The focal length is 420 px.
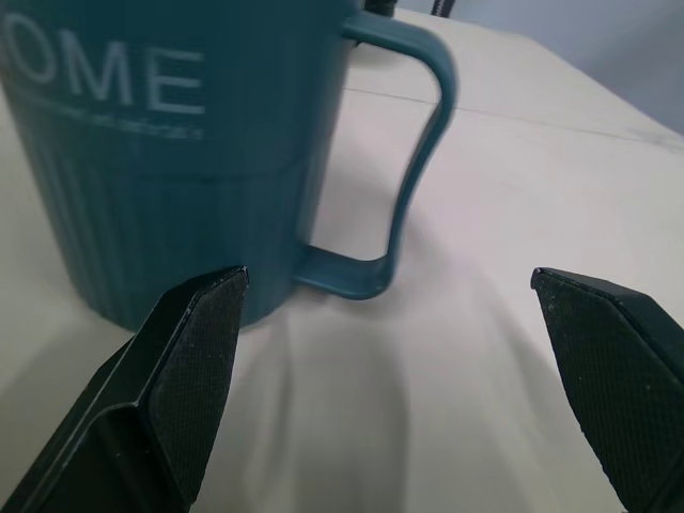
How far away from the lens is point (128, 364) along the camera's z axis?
6.1cm

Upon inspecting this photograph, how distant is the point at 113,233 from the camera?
95 mm

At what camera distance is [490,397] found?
13.1 centimetres

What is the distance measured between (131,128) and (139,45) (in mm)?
15

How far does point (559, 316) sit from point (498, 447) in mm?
50

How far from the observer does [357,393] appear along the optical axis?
123 millimetres

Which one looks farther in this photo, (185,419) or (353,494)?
(353,494)

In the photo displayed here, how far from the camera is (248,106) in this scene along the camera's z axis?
0.258 ft

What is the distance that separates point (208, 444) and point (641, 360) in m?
0.07

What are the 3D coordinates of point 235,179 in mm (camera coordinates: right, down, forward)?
(-21, -16, 89)

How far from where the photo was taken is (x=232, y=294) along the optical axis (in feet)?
0.30

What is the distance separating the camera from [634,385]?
6.7cm

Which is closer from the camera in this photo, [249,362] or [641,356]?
[641,356]

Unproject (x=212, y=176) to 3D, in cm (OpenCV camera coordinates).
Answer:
(-2.5, -1.6, 8.6)

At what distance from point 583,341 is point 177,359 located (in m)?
0.07

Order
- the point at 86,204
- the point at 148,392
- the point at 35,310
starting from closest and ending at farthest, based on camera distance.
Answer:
1. the point at 148,392
2. the point at 86,204
3. the point at 35,310

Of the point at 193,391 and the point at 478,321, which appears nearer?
the point at 193,391

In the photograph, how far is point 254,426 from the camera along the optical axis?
11.0 centimetres

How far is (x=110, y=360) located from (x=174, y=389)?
0.01 metres

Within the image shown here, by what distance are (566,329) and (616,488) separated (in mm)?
29

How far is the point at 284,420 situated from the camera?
0.11 metres

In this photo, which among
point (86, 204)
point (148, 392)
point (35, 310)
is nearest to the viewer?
point (148, 392)

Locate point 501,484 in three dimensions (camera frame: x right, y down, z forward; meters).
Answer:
(0.044, 0.060, 0.110)
